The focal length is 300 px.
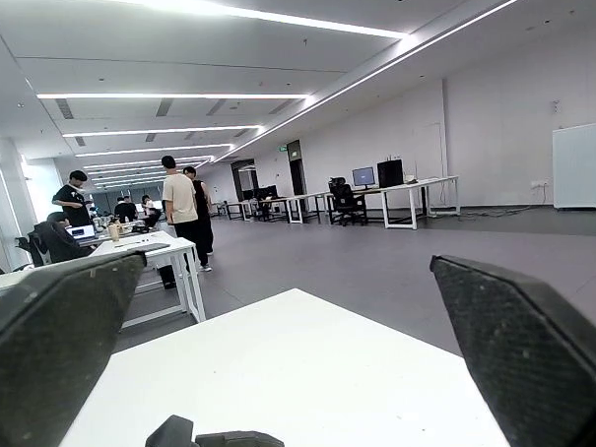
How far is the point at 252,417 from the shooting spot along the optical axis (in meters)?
0.391

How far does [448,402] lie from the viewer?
37.1 cm

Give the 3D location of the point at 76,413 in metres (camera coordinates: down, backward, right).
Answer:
(0.043, -0.064, -0.050)

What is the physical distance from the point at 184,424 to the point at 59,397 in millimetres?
175

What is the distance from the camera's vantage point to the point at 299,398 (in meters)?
0.415

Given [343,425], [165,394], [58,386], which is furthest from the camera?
[165,394]

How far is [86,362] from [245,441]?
23.3cm

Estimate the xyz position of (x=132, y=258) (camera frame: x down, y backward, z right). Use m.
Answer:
(0.010, -0.087, -0.049)

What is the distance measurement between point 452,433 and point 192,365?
0.431m

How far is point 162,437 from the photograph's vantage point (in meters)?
0.189

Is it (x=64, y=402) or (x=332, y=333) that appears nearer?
(x=64, y=402)

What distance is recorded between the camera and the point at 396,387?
0.410 metres

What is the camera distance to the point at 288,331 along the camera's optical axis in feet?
2.030

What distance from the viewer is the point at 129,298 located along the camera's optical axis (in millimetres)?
86

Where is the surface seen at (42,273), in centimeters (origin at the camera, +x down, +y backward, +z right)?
(1.1, -6.1, -5.4)

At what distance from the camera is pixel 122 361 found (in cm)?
59.2

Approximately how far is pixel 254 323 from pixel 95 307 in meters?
0.651

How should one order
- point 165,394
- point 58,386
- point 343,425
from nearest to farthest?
point 58,386, point 343,425, point 165,394

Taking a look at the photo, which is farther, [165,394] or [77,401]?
[165,394]

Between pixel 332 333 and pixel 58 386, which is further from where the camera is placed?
pixel 332 333

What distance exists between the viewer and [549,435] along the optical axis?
0.167 feet

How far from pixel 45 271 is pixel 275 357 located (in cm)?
51.8

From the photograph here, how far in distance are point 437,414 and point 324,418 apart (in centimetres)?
13.9
